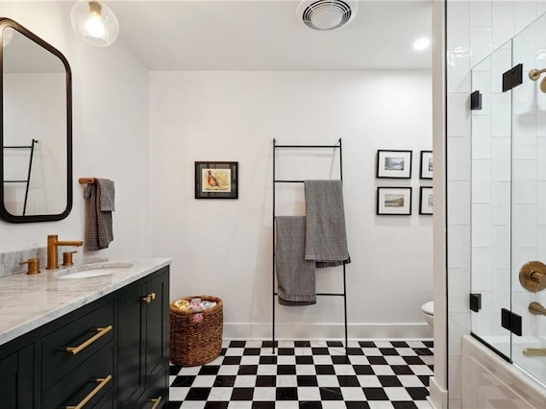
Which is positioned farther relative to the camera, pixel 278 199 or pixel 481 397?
pixel 278 199

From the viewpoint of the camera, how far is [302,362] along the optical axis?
235cm

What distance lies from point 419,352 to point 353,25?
8.60 ft

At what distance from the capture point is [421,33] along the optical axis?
7.09ft

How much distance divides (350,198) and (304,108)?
3.08 feet

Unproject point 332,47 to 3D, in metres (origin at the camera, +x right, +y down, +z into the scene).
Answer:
(0.47, -1.24, 2.36)

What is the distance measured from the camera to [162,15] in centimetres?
203

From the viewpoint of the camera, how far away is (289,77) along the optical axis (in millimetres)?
2798

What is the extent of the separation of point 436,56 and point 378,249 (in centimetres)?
164

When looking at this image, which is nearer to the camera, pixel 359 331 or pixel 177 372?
pixel 177 372

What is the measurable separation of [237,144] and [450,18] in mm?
1826

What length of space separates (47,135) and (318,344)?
2.49m

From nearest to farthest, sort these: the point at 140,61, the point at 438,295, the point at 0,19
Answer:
1. the point at 0,19
2. the point at 438,295
3. the point at 140,61

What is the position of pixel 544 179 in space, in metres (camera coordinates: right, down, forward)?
(1.34, -0.13, 1.44)

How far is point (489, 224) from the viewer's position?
5.36 feet

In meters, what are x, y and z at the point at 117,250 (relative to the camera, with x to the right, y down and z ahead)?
(-1.18, 0.35, 2.35)

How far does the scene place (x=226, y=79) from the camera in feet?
9.26

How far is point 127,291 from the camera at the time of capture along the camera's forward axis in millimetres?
1371

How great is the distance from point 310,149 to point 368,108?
67cm

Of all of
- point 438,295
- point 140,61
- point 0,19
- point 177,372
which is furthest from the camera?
point 140,61

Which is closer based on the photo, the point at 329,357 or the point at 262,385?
the point at 262,385

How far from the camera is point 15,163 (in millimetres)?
1468

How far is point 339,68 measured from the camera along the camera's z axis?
2.72 m
